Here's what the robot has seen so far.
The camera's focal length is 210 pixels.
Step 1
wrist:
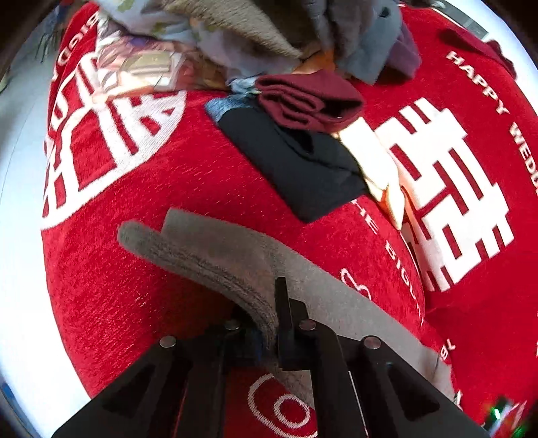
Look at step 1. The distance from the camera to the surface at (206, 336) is 0.07 meters.
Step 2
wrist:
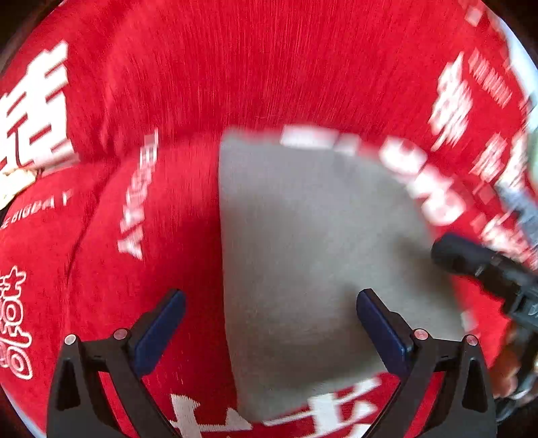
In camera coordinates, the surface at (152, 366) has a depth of 0.06 meters.
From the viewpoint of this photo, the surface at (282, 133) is 0.29 meters away.
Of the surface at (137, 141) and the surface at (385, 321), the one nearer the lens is the surface at (385, 321).
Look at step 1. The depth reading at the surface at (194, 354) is 0.06 meters.
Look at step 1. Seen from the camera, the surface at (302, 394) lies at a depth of 0.09 meters.
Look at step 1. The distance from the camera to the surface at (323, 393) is 0.04 meters.
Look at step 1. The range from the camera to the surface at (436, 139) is 0.24 meters.
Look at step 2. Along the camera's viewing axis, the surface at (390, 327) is 0.07 meters out.
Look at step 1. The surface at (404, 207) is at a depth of 0.28 meters.
